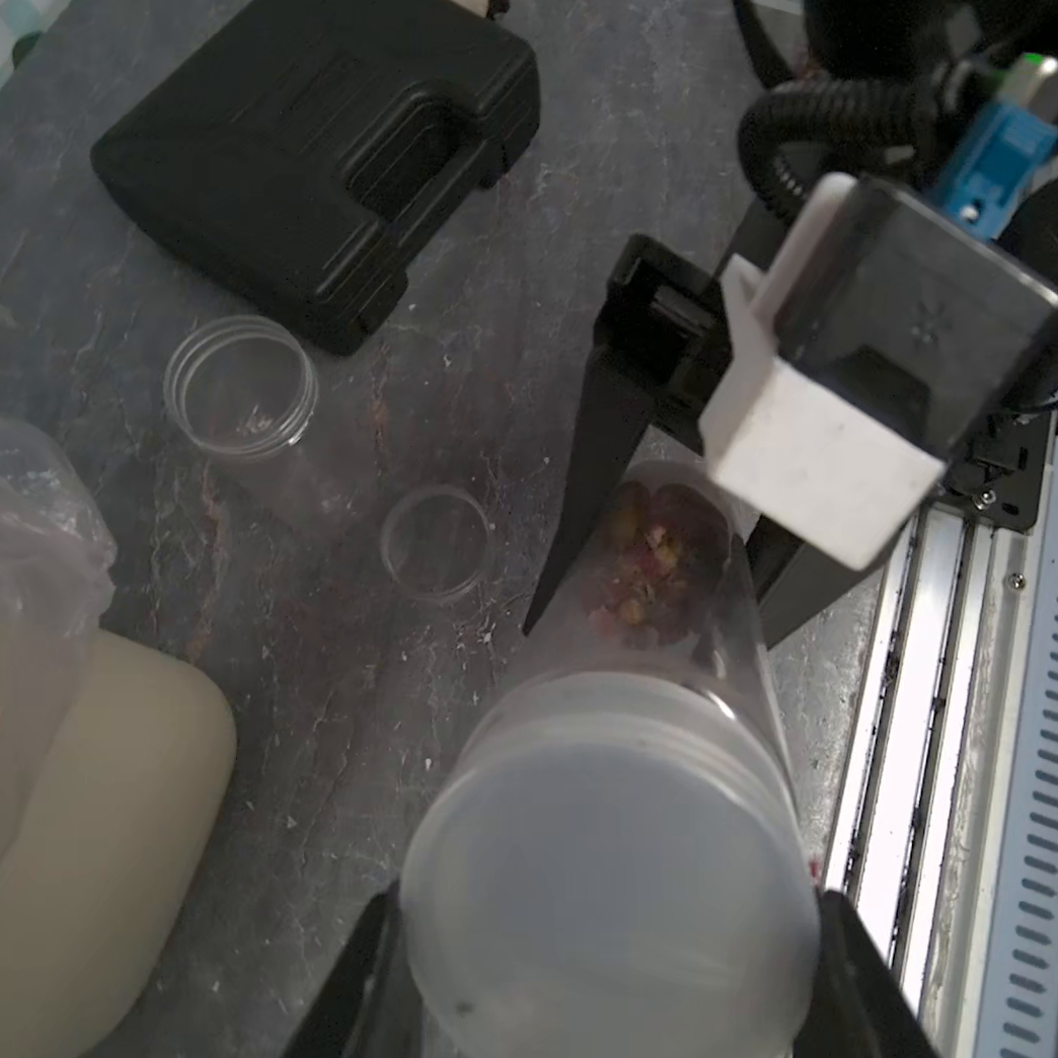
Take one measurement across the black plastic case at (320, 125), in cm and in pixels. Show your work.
Actual size ≈ 18.6 cm
Opposite edges: (213, 37), (440, 223)
Size in the image = √((440 - 213)² + (223 - 37)²) = 293 px
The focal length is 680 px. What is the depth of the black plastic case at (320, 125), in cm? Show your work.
Distance from the camera = focal length · actual size / size in the image = 680 · 18.6 / 293 = 43.2 cm
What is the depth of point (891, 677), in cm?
40.0
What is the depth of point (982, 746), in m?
0.39
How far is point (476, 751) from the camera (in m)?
0.08
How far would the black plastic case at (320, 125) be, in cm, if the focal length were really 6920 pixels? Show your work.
Distance from the camera = focal length · actual size / size in the image = 6920 · 18.6 / 293 = 439.3 cm
